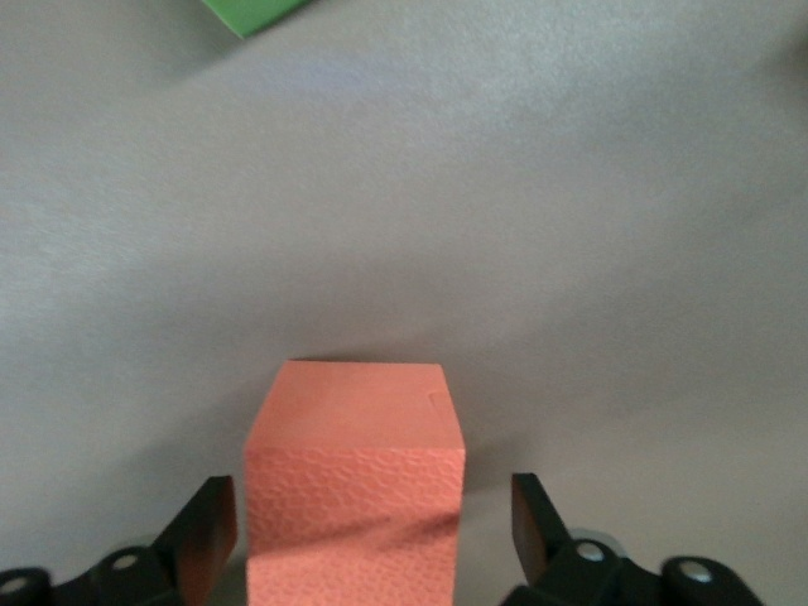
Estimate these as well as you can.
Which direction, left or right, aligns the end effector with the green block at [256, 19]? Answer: Left
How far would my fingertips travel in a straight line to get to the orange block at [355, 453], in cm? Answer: 4.6 centimeters
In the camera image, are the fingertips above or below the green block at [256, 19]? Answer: Below
